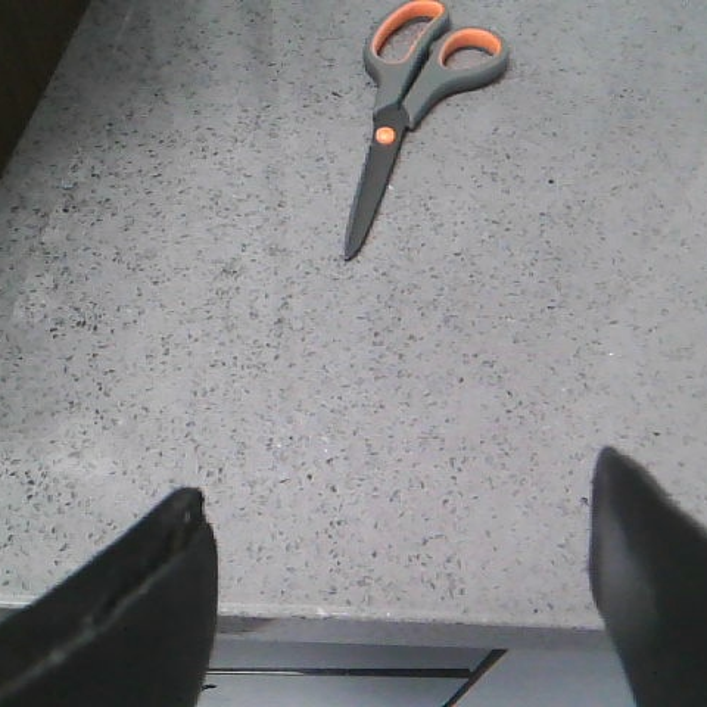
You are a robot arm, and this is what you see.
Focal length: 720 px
How far ahead along the tool axis is the scissors from the TCP? Report lengths in mm.
319 millimeters
How far should the hand move laterally to line up with the scissors? Report lengths in mm.
right by 7 millimeters
up or down in the cam view to aim at the scissors
up
